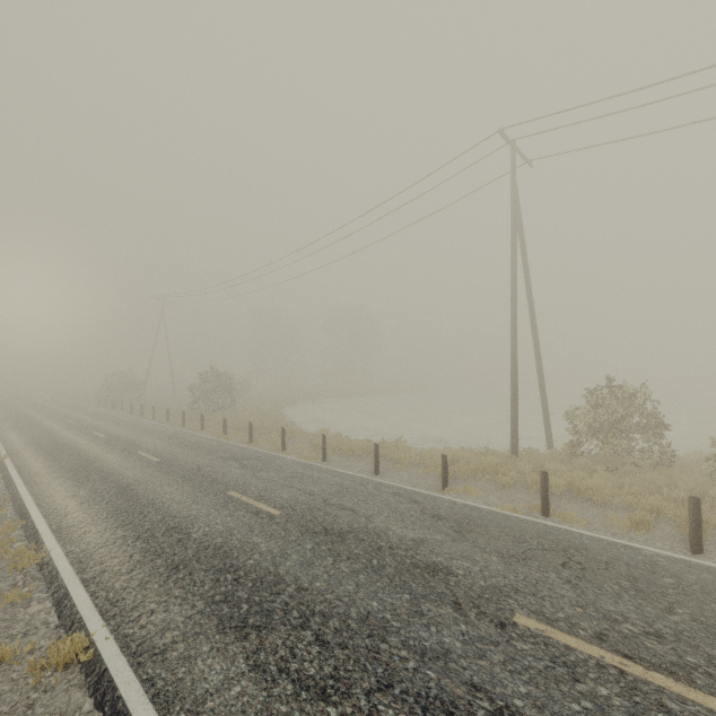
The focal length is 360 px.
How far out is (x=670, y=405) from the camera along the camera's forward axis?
35.0 m

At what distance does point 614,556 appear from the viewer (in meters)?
6.30

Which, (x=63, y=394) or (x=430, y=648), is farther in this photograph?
(x=63, y=394)

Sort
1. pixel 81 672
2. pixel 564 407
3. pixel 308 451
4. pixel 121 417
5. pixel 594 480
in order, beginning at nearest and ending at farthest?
pixel 81 672, pixel 594 480, pixel 308 451, pixel 121 417, pixel 564 407

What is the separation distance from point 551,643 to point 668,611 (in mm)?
1906

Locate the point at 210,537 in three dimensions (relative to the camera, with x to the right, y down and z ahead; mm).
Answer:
(-2925, 3567, 7150)

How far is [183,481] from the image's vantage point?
10.6 metres

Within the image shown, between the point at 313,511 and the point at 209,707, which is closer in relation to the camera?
the point at 209,707

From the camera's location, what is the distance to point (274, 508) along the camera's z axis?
8.46 metres

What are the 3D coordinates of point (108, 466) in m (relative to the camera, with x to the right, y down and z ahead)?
(-8.61, 3.80, 12.45)

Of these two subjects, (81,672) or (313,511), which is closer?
(81,672)

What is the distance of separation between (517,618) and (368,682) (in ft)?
7.04

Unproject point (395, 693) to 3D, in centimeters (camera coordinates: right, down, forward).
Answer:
(39, 344, 368)

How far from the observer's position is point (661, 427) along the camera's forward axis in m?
11.4

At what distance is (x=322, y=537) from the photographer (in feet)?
23.0

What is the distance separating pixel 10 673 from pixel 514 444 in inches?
527

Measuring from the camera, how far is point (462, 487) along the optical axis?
10127mm

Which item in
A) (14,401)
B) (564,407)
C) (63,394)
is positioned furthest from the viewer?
(63,394)

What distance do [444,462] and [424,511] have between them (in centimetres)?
217

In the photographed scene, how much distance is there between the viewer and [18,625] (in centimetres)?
513

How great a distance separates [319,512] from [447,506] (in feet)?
10.1
